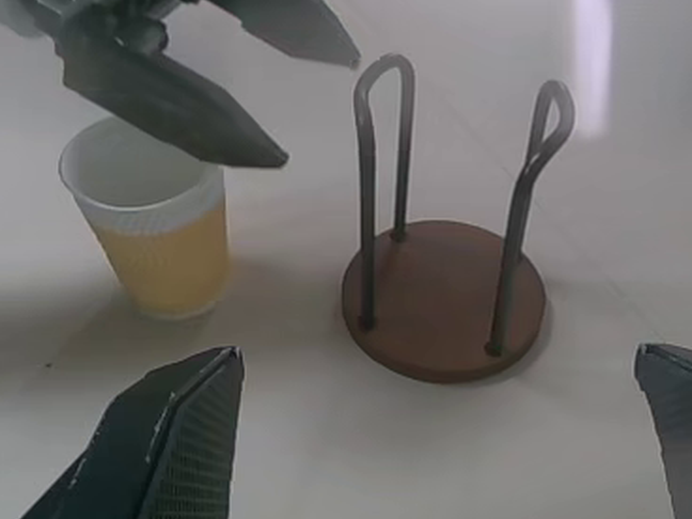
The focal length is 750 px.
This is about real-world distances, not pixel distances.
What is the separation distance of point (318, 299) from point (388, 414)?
77 millimetres

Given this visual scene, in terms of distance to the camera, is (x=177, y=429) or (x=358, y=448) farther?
(x=358, y=448)

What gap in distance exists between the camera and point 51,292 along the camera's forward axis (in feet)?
1.29

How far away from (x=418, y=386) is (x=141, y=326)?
143 mm

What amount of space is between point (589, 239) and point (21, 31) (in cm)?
30.2

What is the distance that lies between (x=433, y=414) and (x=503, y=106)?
0.26 m

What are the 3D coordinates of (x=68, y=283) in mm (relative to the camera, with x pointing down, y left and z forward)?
(13, 147, 398)

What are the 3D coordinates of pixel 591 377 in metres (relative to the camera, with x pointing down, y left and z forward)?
(0.057, -0.119, 0.351)

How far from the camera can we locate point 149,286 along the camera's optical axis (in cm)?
35.7

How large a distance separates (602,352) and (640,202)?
0.12 m

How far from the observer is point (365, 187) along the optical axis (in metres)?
0.35

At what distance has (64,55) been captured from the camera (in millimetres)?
242

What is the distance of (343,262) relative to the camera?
0.40 metres

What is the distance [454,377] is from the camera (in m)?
0.35

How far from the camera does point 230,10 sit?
0.30m

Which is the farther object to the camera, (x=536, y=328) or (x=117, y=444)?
(x=536, y=328)

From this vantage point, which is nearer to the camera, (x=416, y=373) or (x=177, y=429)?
(x=177, y=429)

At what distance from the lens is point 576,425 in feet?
1.09

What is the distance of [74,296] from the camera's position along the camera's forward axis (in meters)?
0.39

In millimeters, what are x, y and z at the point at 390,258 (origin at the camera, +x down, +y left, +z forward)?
(0, -24, 399)
